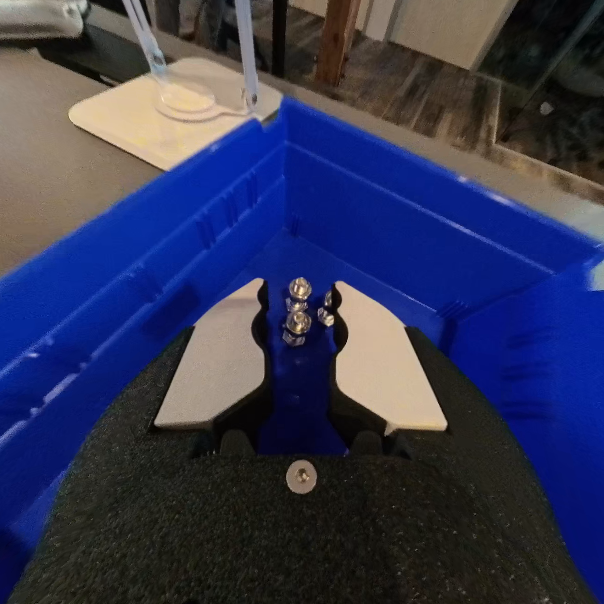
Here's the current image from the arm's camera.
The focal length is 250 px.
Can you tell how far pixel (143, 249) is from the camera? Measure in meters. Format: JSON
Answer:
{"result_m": 0.122}
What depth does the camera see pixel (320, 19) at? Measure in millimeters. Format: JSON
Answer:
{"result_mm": 2767}
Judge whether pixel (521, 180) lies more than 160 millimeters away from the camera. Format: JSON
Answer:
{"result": true}
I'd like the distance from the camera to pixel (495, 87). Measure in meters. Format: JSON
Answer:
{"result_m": 2.503}
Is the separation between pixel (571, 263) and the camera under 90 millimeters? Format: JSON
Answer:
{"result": false}
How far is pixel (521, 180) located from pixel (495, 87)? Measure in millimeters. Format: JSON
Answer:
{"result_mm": 3316}
